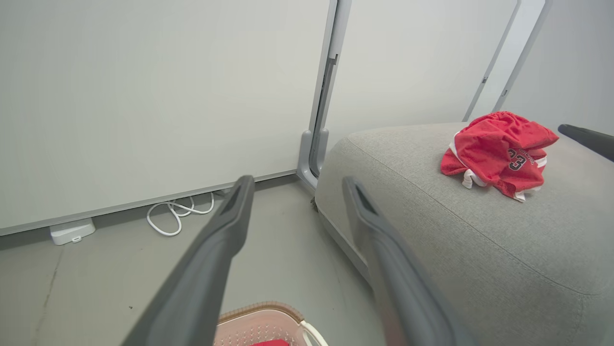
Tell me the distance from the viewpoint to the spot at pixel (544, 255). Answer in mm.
300 millimeters
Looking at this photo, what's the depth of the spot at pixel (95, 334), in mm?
429 millimeters
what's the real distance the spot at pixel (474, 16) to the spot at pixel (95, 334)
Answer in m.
1.618 meters
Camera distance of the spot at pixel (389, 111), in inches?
40.6 inches
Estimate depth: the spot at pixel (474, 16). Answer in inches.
39.0 inches
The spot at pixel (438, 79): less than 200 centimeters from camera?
yep
